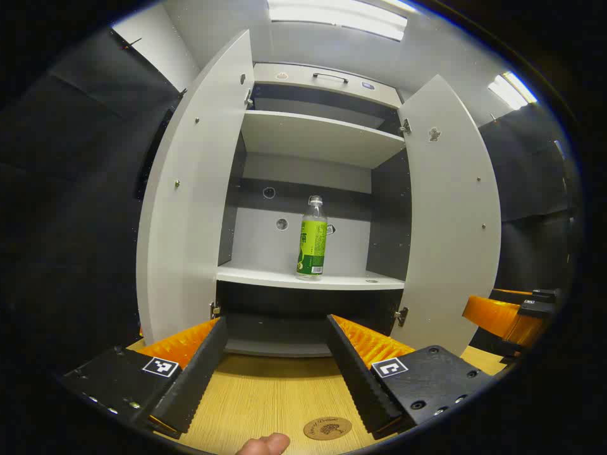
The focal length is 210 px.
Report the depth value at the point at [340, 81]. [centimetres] 48.5 cm.
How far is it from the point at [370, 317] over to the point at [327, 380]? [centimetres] 26.8 cm.
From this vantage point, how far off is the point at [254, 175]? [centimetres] 66.1 cm.
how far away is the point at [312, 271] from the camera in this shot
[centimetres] 44.0 cm.
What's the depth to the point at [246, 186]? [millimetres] 652 mm.
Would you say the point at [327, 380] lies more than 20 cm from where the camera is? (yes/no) Yes.
